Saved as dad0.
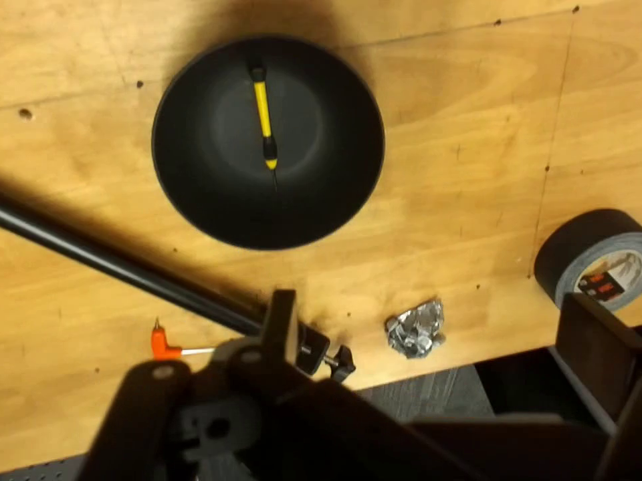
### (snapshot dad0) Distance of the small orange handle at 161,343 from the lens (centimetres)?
54.0 centimetres.

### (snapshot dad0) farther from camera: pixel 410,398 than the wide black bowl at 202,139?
Yes.

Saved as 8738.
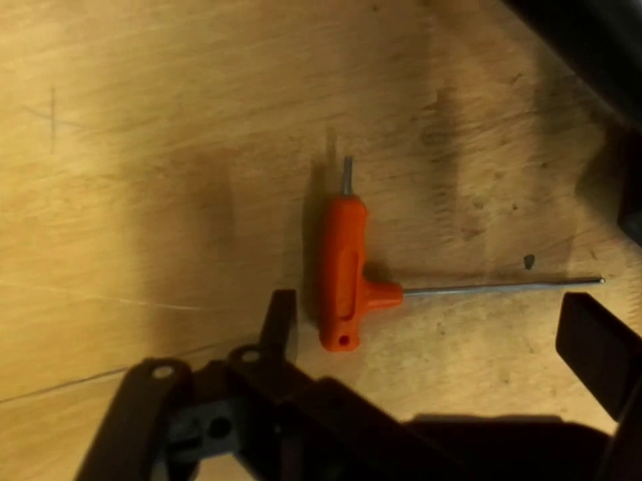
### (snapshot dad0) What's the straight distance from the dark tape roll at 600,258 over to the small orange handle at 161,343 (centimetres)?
48.3 centimetres.

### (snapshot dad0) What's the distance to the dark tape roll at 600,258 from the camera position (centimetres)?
51.8 centimetres.

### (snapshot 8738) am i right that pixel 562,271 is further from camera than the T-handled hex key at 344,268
Yes.

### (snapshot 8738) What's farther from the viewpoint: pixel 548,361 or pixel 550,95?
Pixel 548,361.

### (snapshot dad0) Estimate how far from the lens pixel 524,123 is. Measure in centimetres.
46.0 centimetres.

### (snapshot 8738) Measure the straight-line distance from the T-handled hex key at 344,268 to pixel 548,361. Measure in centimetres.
11.1 centimetres.

